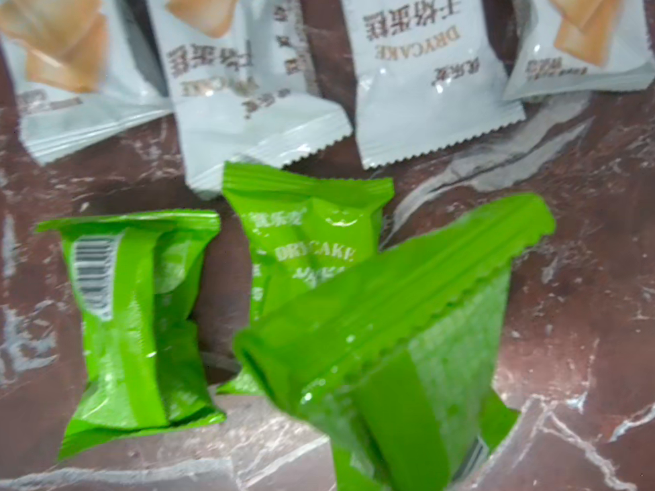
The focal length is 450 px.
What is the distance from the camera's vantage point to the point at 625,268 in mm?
149

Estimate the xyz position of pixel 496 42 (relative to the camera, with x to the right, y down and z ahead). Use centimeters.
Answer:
(5.9, -6.6, 15.1)

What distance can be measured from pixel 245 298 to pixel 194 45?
0.260 ft

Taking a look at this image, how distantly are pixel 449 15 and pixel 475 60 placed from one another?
0.015m

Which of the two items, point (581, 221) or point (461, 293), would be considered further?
point (581, 221)

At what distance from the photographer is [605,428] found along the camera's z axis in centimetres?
15.5

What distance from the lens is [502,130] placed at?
0.503ft

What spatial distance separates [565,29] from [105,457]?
214 millimetres

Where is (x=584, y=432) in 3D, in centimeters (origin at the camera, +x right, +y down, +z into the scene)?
(9.9, 6.8, 15.7)

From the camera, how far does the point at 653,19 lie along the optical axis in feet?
0.464

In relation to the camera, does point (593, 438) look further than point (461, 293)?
Yes

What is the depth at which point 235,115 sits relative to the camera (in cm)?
14.8

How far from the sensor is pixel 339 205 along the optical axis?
146 mm

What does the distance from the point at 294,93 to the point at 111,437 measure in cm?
11.8

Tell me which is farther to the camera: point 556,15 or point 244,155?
point 244,155

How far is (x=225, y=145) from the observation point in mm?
153

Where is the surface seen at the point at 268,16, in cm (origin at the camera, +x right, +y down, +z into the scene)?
(-1.6, -6.5, 14.8)

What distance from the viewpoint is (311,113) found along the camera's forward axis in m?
0.147

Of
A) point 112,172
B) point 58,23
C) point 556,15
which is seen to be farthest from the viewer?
point 112,172

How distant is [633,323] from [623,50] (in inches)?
3.54

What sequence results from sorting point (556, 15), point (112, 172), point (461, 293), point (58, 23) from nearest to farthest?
point (461, 293), point (556, 15), point (58, 23), point (112, 172)

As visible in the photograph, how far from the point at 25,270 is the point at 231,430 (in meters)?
0.091

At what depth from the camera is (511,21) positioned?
149mm
